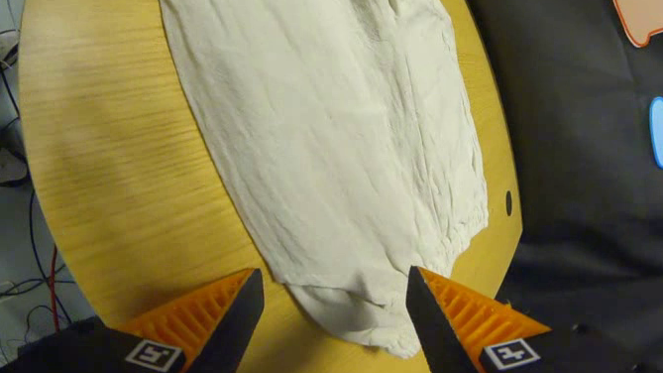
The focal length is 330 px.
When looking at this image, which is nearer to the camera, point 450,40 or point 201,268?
point 201,268

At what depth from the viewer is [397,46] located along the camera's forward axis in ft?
0.75

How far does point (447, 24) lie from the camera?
0.37 metres

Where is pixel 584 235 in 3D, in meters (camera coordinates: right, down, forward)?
(0.637, 0.174, 0.615)

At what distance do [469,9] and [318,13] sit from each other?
619 mm

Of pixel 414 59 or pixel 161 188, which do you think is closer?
pixel 161 188

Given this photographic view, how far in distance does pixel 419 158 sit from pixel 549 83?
1.737 ft

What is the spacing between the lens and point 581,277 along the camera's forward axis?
2.169 ft

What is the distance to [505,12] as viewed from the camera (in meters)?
0.55

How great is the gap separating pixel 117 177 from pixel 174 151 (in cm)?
3.0

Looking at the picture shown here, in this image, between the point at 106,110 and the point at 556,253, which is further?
the point at 556,253

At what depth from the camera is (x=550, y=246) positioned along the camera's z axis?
699mm

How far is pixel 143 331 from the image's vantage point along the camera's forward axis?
0.09 meters

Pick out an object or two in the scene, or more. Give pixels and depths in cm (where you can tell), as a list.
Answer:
- trousers (312, 62)
- table (104, 112): 10.2 cm

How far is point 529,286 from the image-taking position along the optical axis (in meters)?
0.79

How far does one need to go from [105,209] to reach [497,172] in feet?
1.84

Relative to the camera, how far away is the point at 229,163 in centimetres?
14.7

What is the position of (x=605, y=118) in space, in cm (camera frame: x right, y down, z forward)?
(57.3, -13.0, 46.5)
